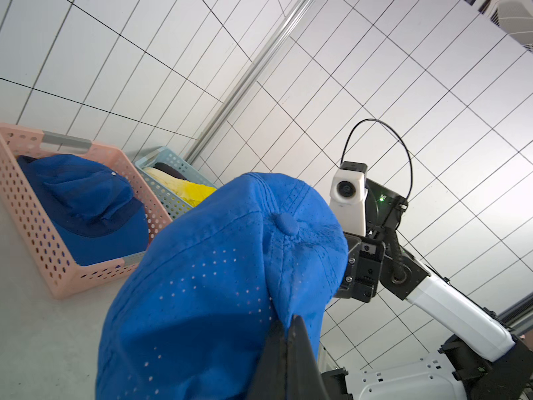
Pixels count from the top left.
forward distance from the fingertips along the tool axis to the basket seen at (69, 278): 17.2 centimetres
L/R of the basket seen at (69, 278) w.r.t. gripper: Left
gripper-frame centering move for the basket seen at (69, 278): 29.1 centimetres to the left, 14.4 centimetres down
